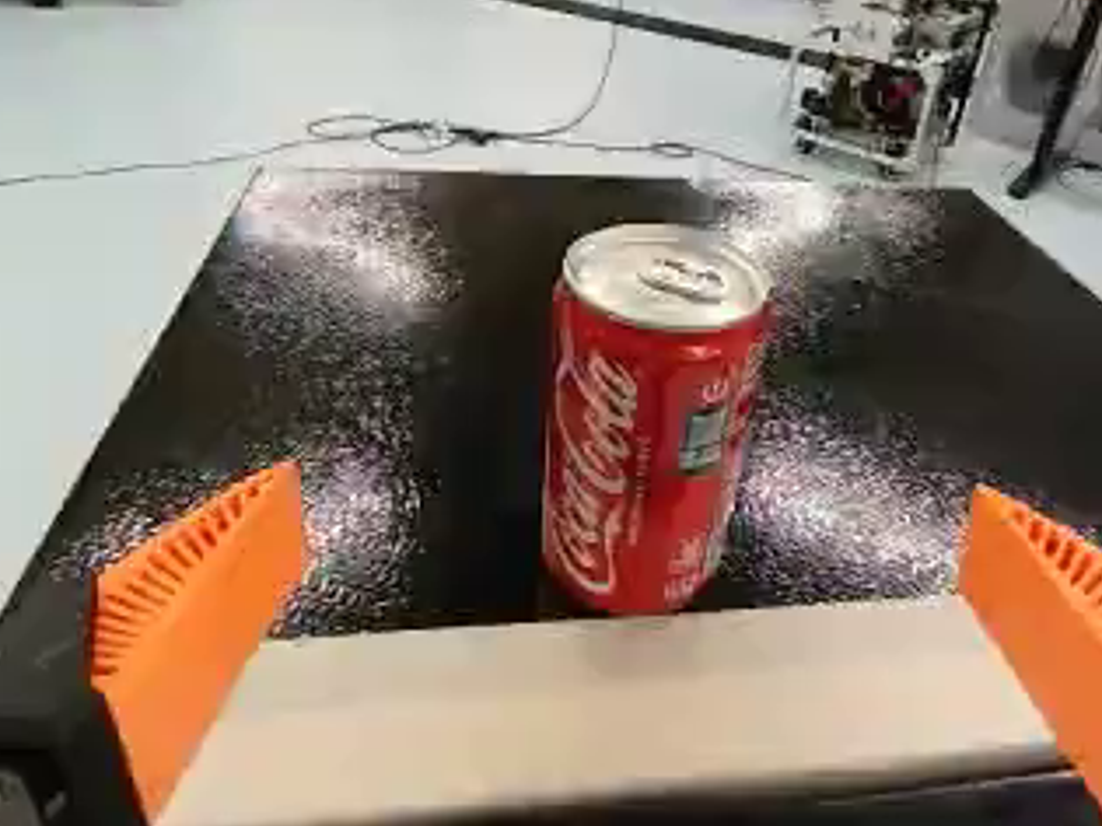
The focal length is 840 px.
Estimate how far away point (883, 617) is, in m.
0.26
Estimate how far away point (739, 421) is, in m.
0.22
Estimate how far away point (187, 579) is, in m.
0.14
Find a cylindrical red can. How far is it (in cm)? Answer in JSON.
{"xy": [659, 306], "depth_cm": 20.5}
